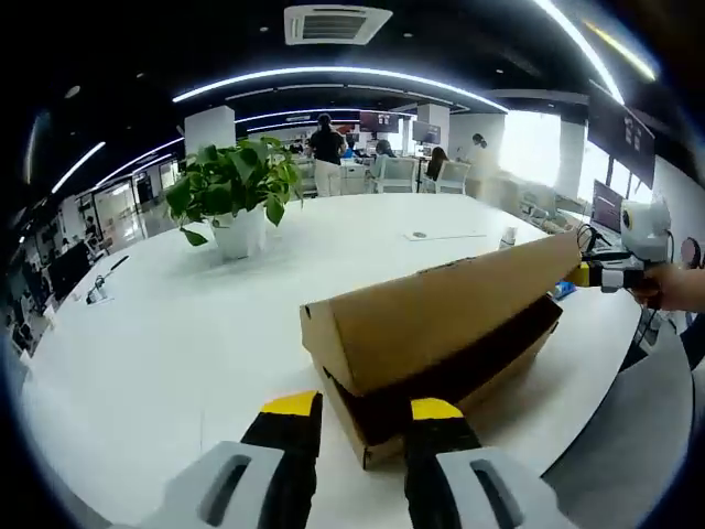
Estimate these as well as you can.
Seen from the camera, of point (239, 151) and point (397, 107) the further one is point (397, 107).
Subtracting the depth of point (272, 260) from that of point (391, 166) gives 199 cm.
Checking point (378, 281) against point (418, 130), the one with less depth is point (378, 281).
From where the picture was taken, point (449, 121) is about 503 cm away.
Going straight from point (391, 166) to point (397, 107) covers 471 cm.
